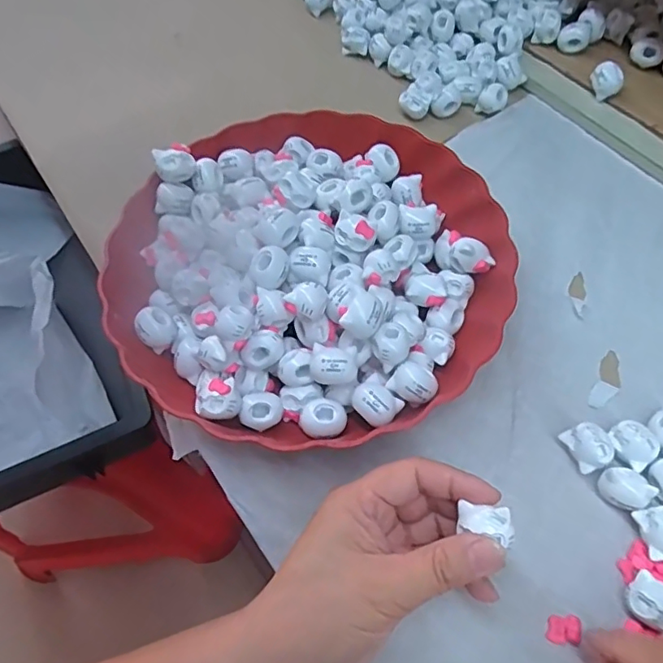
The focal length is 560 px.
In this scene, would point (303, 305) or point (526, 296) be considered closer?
point (303, 305)

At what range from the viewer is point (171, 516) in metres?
0.94

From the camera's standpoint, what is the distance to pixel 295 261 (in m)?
0.33

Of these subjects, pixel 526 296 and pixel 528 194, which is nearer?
pixel 526 296

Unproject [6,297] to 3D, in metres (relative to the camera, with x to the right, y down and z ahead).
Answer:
(-0.395, -0.041, 0.676)

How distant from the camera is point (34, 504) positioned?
3.299 feet

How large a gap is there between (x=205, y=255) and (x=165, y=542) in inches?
30.20

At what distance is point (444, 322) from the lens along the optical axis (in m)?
0.34

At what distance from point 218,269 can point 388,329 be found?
0.11 meters

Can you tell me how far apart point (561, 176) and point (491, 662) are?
12.93 inches

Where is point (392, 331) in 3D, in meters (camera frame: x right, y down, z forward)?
(0.034, 0.000, 0.309)

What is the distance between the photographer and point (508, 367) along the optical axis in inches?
13.55

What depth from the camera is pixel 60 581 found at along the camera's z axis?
3.448ft

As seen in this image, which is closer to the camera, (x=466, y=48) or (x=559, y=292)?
(x=559, y=292)

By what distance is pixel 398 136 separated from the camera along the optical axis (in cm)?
39.2

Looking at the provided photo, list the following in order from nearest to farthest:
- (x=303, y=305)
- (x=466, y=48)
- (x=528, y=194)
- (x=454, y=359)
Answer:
(x=303, y=305), (x=454, y=359), (x=528, y=194), (x=466, y=48)

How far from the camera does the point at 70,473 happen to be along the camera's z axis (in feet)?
1.80

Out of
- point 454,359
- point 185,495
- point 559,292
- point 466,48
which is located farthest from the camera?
point 185,495

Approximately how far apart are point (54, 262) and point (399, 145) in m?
0.52

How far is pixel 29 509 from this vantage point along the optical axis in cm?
100.5

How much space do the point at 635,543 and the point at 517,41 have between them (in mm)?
392

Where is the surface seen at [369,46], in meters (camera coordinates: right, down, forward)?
(0.033, -0.252, 0.493)

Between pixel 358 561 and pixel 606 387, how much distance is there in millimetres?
194
